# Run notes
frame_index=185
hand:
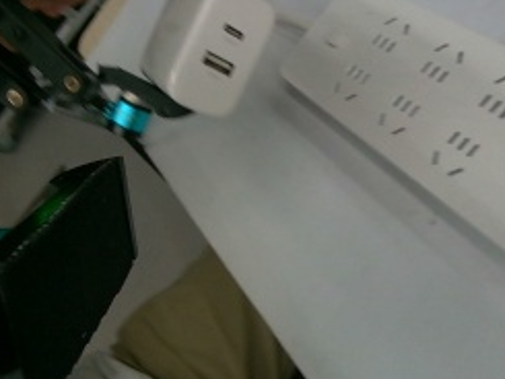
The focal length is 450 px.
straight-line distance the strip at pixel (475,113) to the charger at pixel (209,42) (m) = 0.150
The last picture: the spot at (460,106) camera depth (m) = 0.232
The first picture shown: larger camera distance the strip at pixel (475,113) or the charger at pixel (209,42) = strip
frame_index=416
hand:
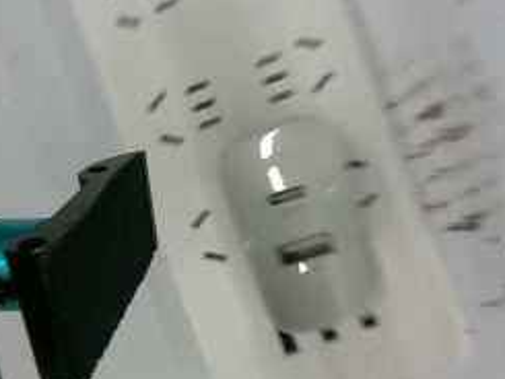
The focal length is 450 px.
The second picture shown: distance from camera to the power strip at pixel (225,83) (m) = 0.148
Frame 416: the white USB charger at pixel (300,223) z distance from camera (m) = 0.148
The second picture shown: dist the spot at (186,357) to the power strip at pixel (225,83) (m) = 0.112
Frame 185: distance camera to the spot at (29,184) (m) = 1.510
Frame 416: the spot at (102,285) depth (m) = 0.083
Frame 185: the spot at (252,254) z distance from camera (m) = 0.322
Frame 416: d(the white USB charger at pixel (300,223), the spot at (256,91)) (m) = 0.046
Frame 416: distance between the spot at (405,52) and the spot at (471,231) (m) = 0.074
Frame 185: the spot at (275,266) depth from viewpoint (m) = 0.308
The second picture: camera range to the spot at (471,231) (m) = 0.168
